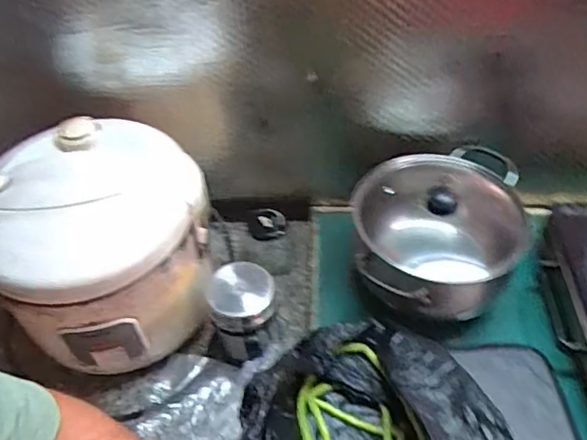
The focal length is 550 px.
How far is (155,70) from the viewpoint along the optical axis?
74.2 centimetres

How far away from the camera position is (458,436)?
1.770 feet

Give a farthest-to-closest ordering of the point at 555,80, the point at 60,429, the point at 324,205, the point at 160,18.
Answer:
the point at 324,205 > the point at 555,80 > the point at 160,18 > the point at 60,429

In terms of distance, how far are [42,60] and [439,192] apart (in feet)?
1.785

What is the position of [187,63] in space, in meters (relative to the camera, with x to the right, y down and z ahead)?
(-0.139, -0.206, 0.732)

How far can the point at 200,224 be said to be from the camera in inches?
27.38

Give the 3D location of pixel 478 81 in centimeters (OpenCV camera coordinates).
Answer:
(25.0, -18.8, 74.1)

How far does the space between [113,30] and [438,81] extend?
1.419 ft

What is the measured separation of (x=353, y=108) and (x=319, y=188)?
0.594 ft

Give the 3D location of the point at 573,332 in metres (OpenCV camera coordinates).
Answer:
(0.357, 0.143, 0.696)

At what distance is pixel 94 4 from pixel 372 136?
0.423 m

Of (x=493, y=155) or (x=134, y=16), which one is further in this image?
(x=493, y=155)

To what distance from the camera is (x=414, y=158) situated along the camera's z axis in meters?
0.790

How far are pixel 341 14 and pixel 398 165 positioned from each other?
22.5 centimetres

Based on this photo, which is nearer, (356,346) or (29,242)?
(29,242)

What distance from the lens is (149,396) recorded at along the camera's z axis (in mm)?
710

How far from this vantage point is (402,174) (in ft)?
2.623

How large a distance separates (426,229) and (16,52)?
2.037 ft

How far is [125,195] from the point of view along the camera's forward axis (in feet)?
2.116

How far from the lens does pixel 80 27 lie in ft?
2.290

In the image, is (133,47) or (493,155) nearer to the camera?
(133,47)

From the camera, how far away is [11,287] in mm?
580

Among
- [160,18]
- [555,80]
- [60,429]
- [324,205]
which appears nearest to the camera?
[60,429]
